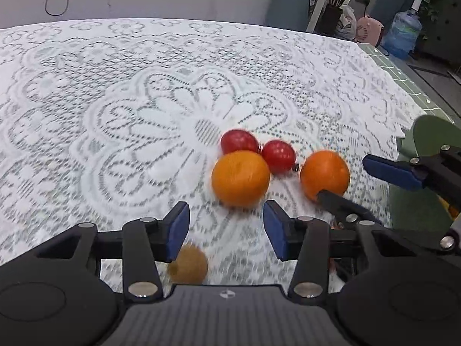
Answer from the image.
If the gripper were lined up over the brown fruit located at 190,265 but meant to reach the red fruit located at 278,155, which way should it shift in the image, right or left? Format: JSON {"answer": "right"}
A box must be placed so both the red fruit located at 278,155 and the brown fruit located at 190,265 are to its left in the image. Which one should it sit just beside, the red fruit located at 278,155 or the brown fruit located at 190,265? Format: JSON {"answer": "the red fruit"}
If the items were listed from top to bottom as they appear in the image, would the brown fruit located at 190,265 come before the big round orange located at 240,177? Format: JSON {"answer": "no"}
